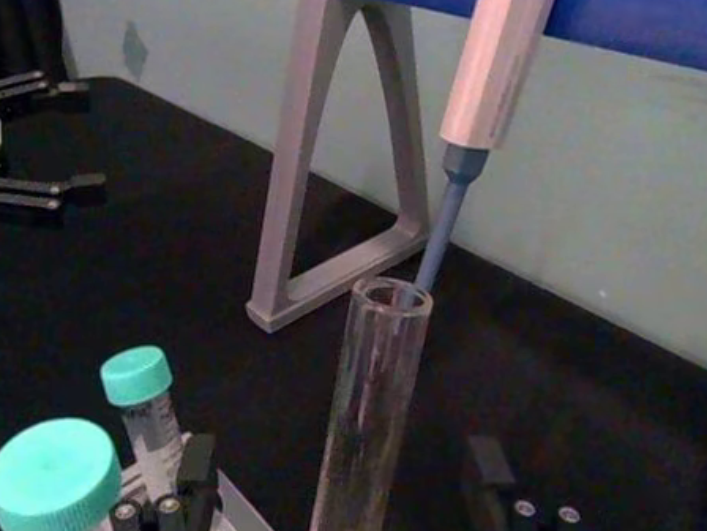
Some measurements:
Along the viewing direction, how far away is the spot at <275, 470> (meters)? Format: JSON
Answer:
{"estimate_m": 0.32}
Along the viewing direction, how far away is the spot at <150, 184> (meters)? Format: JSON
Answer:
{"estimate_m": 0.57}
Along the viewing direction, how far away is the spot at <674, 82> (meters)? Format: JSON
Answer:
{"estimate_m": 0.34}
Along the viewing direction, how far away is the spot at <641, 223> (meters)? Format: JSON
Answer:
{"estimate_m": 0.39}
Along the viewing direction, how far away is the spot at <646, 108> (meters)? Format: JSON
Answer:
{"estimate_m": 0.36}
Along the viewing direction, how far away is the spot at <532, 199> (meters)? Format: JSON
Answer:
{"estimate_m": 0.43}
